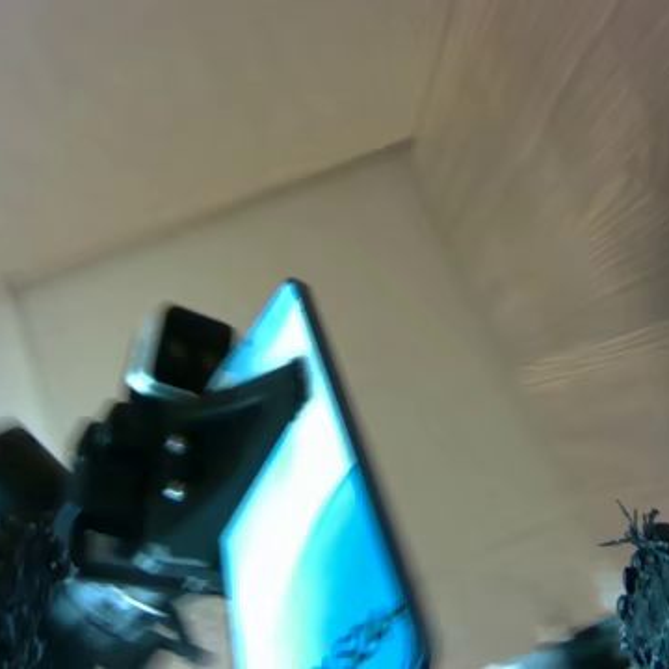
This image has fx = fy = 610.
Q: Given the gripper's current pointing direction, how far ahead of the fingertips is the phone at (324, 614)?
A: Around 0.044 m forward.
